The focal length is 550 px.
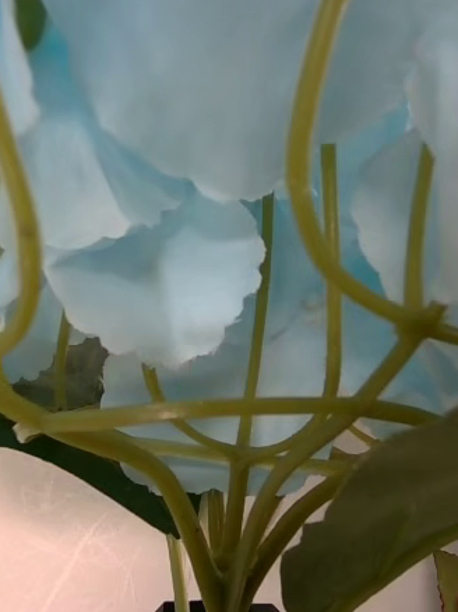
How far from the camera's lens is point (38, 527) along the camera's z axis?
163mm

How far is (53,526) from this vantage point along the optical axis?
0.164m

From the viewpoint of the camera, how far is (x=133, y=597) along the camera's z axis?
0.165m

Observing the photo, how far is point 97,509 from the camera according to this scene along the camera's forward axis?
0.165 m

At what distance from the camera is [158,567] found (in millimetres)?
166

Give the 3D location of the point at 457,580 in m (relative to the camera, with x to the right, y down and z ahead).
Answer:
(0.070, 0.084, 0.162)

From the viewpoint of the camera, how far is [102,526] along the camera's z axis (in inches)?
6.48

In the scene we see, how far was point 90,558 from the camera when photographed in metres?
0.164

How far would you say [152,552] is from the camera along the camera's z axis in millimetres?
166

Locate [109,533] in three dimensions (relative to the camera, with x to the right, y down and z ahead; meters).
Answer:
(-0.037, 0.071, 0.165)

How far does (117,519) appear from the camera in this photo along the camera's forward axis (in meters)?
0.165
